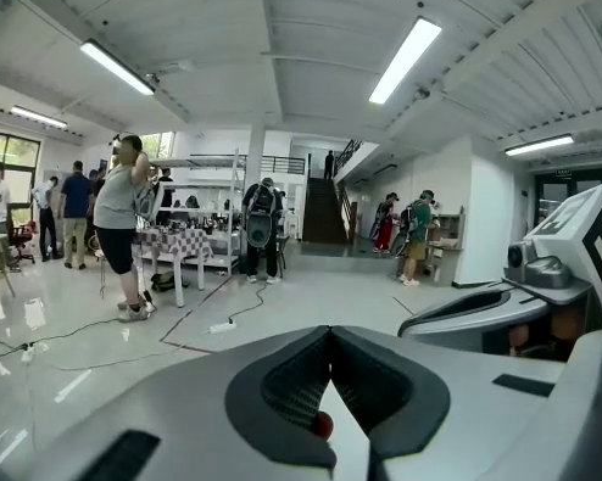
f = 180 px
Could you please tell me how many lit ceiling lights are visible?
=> Four lights
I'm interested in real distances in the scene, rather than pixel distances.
Can you measure the spot at (252,241) to the spot at (445,184)? A rough figure will do.
=> That's roughly 3.6 metres.
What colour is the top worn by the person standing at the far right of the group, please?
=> Green
Of the checked table near (183,247) and the spot at (252,241), which has the smaller depth?
=> That's the checked table near (183,247).
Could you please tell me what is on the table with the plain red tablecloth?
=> The tablecloth is actually checked rather than plain red, and there are various small items on top of it.
